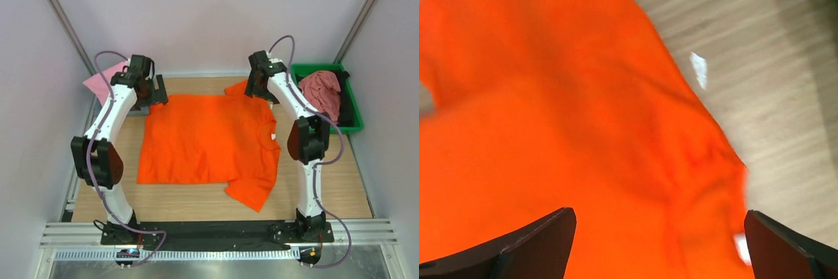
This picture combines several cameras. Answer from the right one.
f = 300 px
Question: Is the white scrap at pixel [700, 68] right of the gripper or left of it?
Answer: My answer: right.

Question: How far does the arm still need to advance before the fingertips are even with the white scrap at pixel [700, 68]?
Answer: Around 0.145 m forward.

